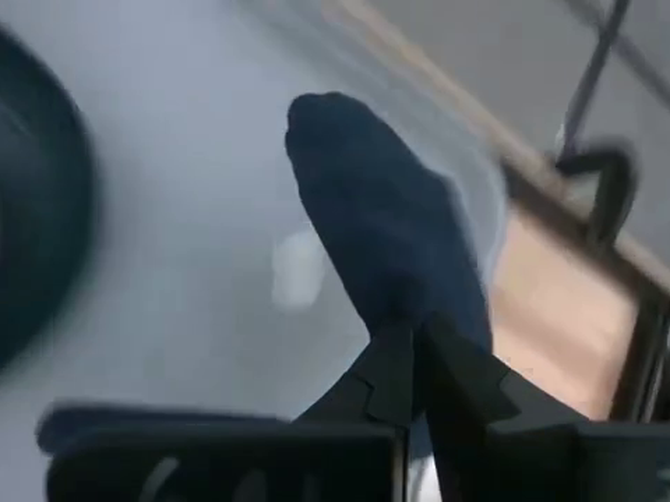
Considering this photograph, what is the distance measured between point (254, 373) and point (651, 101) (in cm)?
193.6

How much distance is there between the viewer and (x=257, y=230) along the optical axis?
27.8 cm

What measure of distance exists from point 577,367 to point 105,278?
0.35 m

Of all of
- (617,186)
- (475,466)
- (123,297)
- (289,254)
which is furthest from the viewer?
(617,186)

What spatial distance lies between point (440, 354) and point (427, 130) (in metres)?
0.26

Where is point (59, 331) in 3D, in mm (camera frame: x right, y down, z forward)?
(-139, 41, 239)

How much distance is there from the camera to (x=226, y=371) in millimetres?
265

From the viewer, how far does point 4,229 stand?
0.22m

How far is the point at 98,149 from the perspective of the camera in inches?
9.91

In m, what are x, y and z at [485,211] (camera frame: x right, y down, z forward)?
(0.108, -0.029, 0.320)

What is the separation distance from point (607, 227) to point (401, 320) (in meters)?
0.32

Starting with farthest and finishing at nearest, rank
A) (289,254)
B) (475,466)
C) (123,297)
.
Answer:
1. (289,254)
2. (123,297)
3. (475,466)

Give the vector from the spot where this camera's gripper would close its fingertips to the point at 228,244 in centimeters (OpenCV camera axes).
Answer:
(-8.0, -2.3, 16.4)

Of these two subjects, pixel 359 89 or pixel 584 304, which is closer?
pixel 359 89

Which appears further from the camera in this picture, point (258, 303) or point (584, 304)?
point (584, 304)

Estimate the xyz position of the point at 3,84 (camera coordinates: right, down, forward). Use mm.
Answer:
(-153, -77, 221)

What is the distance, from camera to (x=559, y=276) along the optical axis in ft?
1.20

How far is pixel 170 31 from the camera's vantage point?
271mm

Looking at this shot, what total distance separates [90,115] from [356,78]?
0.518ft

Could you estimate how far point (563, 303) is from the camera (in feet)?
1.20

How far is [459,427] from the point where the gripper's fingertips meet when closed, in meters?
0.04

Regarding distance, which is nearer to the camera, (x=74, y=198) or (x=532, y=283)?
(x=74, y=198)

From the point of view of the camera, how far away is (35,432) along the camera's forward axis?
0.23m

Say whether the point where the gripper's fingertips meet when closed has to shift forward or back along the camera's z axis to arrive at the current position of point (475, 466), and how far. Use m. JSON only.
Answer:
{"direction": "back", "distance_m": 0.047}

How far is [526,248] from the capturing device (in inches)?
13.93

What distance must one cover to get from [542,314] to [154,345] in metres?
0.28

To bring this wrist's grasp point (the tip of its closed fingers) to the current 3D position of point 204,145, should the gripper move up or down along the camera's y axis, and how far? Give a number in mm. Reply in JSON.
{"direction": "up", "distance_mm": 81}
